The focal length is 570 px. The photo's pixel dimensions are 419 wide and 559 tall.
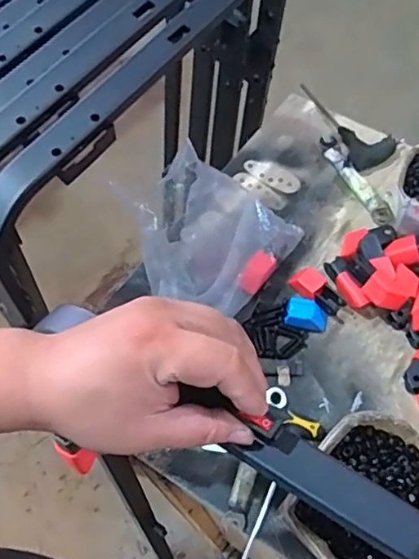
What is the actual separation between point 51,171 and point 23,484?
1176mm

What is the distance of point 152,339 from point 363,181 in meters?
0.642

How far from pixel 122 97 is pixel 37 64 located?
9.3 centimetres

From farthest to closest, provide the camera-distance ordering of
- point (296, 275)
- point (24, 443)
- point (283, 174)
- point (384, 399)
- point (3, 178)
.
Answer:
1. point (24, 443)
2. point (283, 174)
3. point (296, 275)
4. point (384, 399)
5. point (3, 178)

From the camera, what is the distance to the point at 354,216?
84.4 cm

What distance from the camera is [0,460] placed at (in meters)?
1.497

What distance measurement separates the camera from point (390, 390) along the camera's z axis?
2.277 ft

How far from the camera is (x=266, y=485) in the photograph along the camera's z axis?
639 mm

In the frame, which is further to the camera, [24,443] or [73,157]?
[24,443]

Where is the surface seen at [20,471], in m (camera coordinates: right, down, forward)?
(-0.490, 0.500, 1.486)

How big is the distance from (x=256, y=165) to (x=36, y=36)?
378mm

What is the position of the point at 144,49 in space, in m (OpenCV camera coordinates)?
(-0.061, -0.222, 0.603)

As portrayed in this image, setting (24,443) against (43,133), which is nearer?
(43,133)

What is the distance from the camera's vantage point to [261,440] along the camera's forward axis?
1.100ft

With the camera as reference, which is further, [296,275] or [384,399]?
[296,275]

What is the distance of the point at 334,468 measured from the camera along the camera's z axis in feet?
1.104

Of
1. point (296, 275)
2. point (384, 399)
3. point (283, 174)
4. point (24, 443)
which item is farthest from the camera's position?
point (24, 443)

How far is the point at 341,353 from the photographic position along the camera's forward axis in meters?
0.732

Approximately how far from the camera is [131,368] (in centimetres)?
29.7

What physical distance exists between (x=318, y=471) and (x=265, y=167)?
0.645 meters

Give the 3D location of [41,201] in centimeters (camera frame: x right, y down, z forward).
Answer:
(-51.7, -23.3, 188.1)

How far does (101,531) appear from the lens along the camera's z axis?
4.530ft

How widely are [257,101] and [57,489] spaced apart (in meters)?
1.081
